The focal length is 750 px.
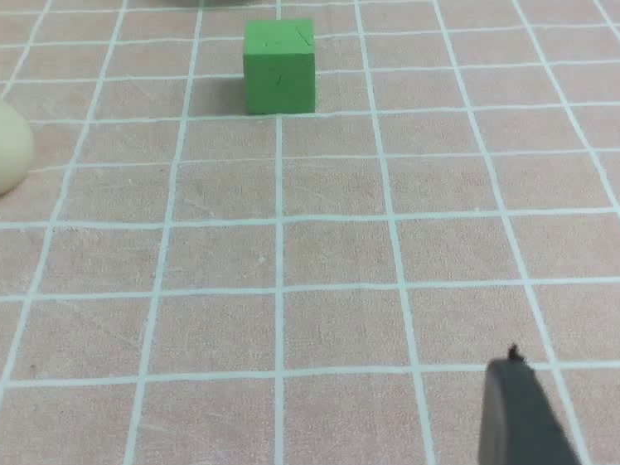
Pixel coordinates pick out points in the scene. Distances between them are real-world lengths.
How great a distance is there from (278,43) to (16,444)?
0.22 meters

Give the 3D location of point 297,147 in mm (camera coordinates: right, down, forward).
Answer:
(-6, -41, 362)

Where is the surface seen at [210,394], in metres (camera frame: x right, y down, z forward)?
(-0.034, 0.056, 0.259)

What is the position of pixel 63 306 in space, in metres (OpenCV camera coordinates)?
(-0.096, 0.029, 0.290)

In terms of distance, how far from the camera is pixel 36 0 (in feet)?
1.57

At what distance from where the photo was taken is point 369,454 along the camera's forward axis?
0.792 ft

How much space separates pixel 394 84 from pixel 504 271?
142 millimetres

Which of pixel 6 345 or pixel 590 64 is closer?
pixel 6 345

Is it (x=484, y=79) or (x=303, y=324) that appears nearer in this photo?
(x=303, y=324)

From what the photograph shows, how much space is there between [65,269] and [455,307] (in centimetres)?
15.6

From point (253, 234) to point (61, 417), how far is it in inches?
4.20

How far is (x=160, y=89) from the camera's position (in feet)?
1.31

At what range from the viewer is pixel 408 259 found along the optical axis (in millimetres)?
304

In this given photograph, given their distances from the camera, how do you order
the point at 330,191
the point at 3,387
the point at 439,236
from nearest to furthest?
the point at 3,387
the point at 439,236
the point at 330,191

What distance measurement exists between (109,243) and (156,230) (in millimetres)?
20

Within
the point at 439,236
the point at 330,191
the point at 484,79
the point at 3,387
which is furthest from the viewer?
the point at 484,79

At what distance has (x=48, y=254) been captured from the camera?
311mm

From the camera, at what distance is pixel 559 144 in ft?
1.18

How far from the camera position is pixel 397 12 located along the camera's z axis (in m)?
0.46

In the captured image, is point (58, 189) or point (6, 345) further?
point (58, 189)

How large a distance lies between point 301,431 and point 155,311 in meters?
0.08

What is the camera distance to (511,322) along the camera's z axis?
28.1 cm

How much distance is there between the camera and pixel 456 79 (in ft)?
1.32
